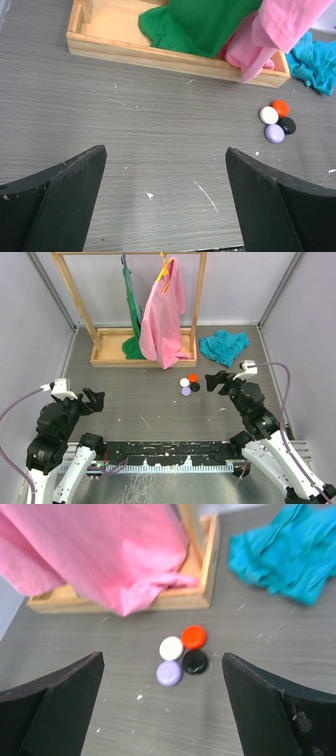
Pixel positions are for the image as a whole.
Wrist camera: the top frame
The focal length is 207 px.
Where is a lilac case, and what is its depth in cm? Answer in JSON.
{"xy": [274, 133], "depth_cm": 51.0}
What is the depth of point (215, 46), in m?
0.462
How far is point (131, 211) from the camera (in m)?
0.371
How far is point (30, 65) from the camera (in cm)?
41.7
